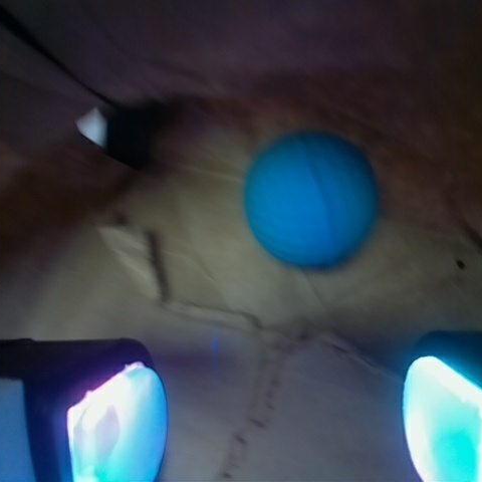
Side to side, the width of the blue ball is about 3.7 centimeters.
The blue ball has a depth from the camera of 8.5 centimeters.
